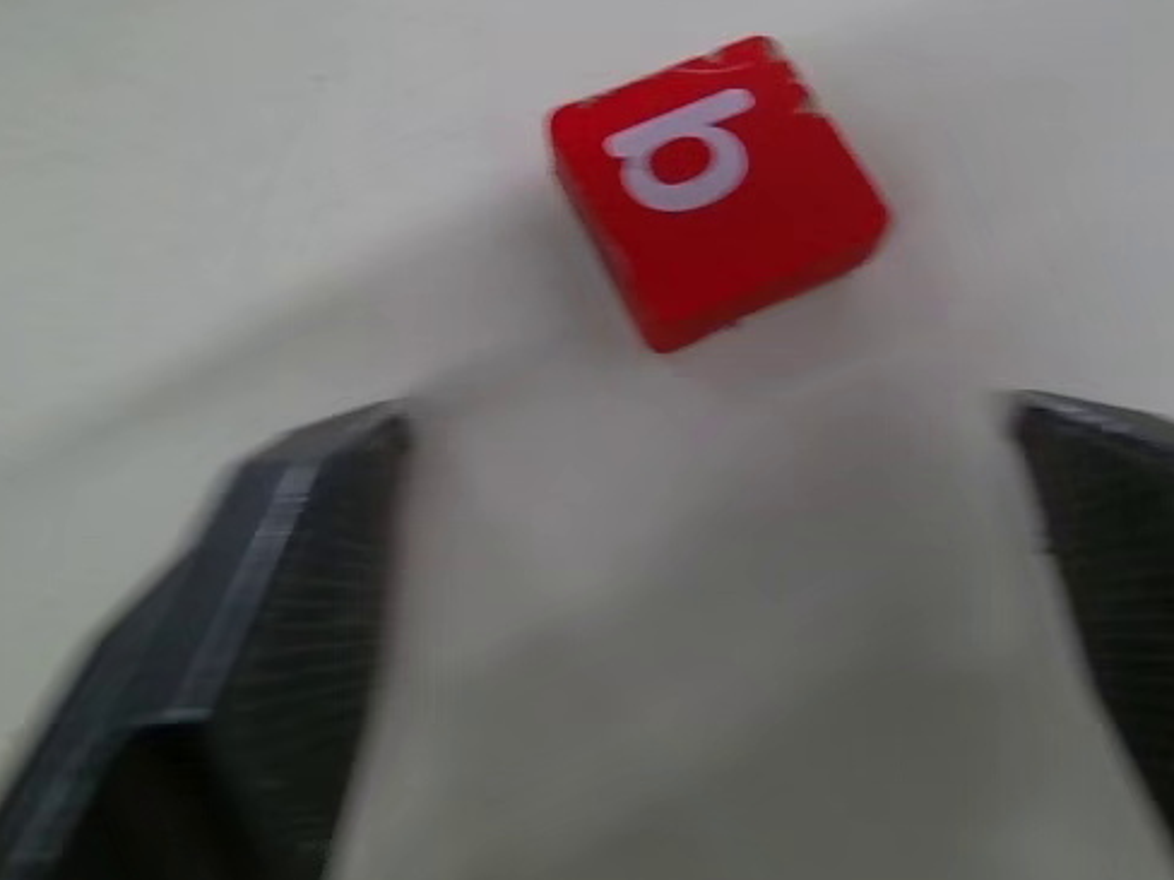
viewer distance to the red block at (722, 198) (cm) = 10.5
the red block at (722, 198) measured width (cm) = 3.0
